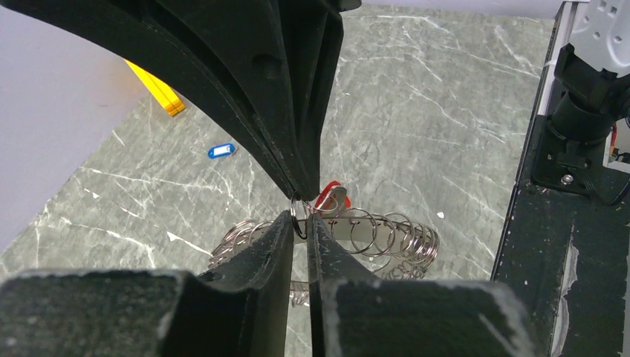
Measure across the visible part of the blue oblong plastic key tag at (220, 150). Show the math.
Real size: about 4.9 cm
Edge pixels: (208, 154), (235, 147)
Apparent size = sqrt((235 - 208)^2 + (154 - 147)^2) = 28 px
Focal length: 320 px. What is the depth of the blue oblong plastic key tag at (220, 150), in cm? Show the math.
Depth = focal length * real size / apparent size = 320 * 4.9 / 28 = 56.0 cm
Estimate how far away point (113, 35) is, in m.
0.076
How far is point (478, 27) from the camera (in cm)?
57.9
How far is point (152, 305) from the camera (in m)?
0.032
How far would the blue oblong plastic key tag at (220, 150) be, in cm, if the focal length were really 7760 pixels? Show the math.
Depth = focal length * real size / apparent size = 7760 * 4.9 / 28 = 1358.0 cm
